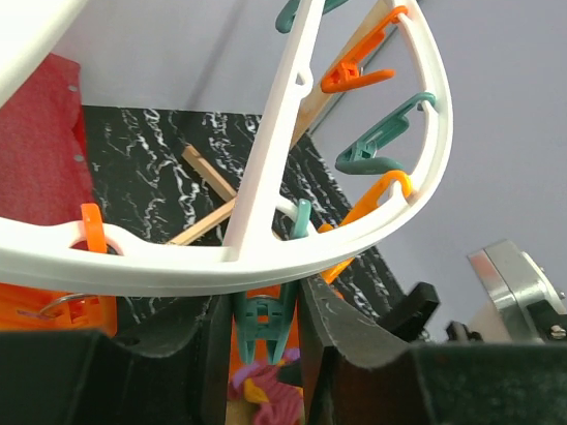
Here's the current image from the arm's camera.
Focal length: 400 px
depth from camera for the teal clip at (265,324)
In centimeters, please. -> Approximately 13.1 cm
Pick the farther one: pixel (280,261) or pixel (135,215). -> Pixel (135,215)
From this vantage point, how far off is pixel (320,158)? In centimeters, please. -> Approximately 93.9 cm
